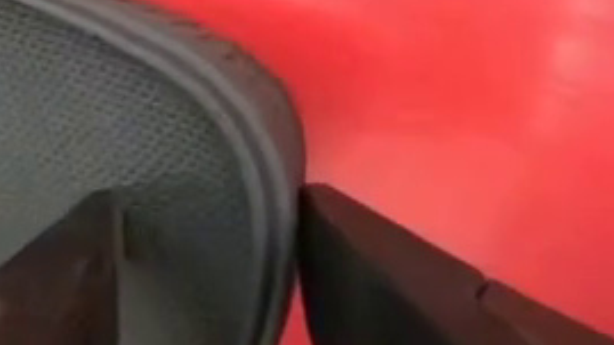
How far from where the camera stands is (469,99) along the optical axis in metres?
0.21

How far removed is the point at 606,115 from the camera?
208 mm

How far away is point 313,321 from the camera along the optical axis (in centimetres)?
9.9

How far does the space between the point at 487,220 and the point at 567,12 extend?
5.8cm

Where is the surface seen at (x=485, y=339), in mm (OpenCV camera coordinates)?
(14, 14, 68)

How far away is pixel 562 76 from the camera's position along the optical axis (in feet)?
0.67

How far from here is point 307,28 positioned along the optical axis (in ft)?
0.66

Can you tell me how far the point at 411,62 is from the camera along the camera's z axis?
0.20m

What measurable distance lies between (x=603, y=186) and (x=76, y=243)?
16.6 centimetres

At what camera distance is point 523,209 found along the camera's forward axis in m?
0.21

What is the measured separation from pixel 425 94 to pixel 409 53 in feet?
0.04

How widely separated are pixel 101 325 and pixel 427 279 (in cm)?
3.6

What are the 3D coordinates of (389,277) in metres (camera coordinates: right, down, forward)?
(0.008, 0.010, 0.079)

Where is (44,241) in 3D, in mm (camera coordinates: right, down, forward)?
(-30, 8, 82)

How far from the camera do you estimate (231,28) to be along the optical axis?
0.654ft

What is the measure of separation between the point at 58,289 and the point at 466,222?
6.26 inches

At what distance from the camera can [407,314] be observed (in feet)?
0.25

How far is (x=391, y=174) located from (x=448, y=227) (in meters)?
0.02
